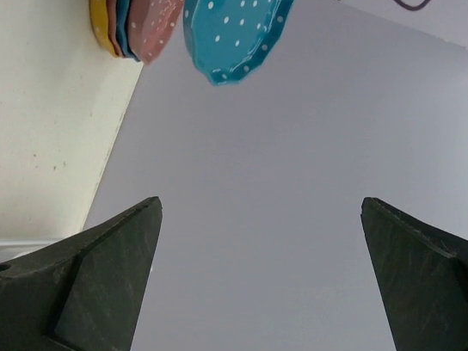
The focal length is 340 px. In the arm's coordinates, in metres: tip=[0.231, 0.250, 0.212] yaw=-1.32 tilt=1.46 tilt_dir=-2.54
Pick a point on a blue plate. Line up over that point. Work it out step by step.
Blue plate: pixel (237, 6)
Going straight down, the gripper lands: left of the picture
Gap right in the picture ~ 0.048 m
Gap up in the picture ~ -0.300 m
Picture right, in the arm's axes = (cos(yaw), sin(yaw)) = (cos(-1.32), sin(-1.32)) = (0.248, -0.969)
Picture up, in the arm's axes = (-sin(yaw), cos(yaw)) = (0.969, 0.248)
Move = gap right * picture right + gap up * picture up = 0.048 * (0.248, -0.969) + (-0.300) * (0.969, 0.248) = (-0.279, -0.121) m
New position = tip + move = (0.231, 0.250) + (-0.279, -0.121) = (-0.048, 0.129) m
Length of the move = sqrt((-0.279)**2 + (-0.121)**2) = 0.304 m
Lined up before the move (within 0.02 m)? 0.304 >= 0.02, so no
